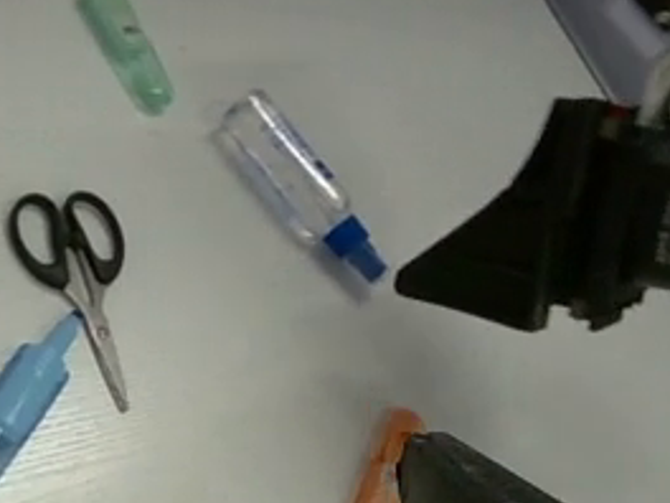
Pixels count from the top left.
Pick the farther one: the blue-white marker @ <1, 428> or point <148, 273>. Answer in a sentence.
That's point <148, 273>.

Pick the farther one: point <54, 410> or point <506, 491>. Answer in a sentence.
That's point <54, 410>.

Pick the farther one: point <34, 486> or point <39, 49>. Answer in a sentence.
That's point <39, 49>.

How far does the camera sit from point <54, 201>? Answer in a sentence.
I'd estimate 49 centimetres.

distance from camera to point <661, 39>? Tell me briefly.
Roughly 45 centimetres.

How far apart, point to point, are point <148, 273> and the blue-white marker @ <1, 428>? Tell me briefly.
About 13 centimetres apart.

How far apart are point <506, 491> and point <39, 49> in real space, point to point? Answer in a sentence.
They're about 48 centimetres apart.

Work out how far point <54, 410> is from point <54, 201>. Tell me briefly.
Looks like 11 centimetres.

